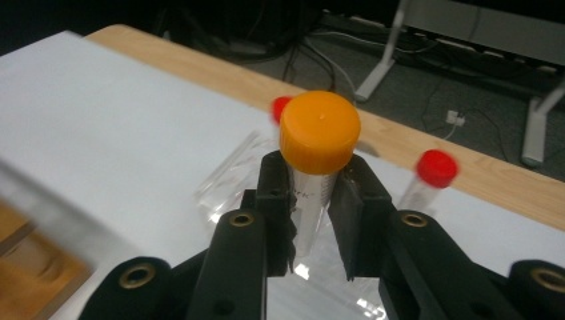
Question: For this photo, is the orange-capped tube @ (x=319, y=143) or the spot at (x=40, y=143) closer to the camera?
Answer: The closer one is the orange-capped tube @ (x=319, y=143).

Question: Along the viewing direction, how far away is the red-capped tube @ (x=433, y=171)?
Answer: Looks like 15.7 cm.

Question: Depth to the spot at (x=199, y=163), please.
Answer: Approximately 32.2 cm.

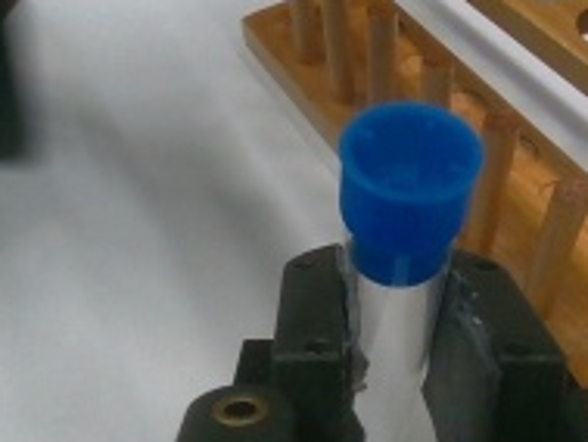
Question: For this photo, is the blue cap @ (x=406, y=194) or the spot at (x=116, y=169) closer to the camera?
Answer: The closer one is the blue cap @ (x=406, y=194).

Question: Along the viewing direction, how far away is the spot at (x=577, y=275)?
Answer: Looks like 21.8 cm.

Question: Depth to the spot at (x=362, y=73), please.
Answer: Approximately 28.4 cm.

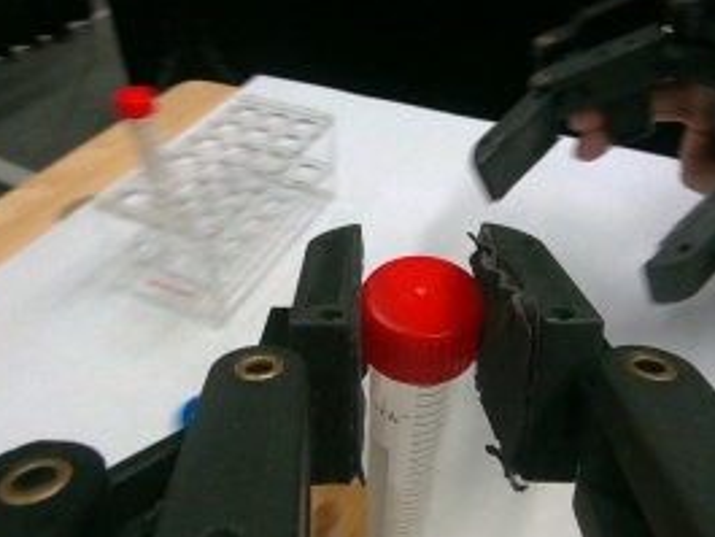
Question: For this photo, is the red-capped tube @ (x=416, y=398) or the spot at (x=397, y=165) closer to the camera?
Answer: The closer one is the red-capped tube @ (x=416, y=398).

Question: Along the viewing direction, how far away is the spot at (x=28, y=66)?
Answer: Looks like 215.9 cm.

Question: Depth to the spot at (x=55, y=360), please.
Answer: Approximately 34.8 cm.

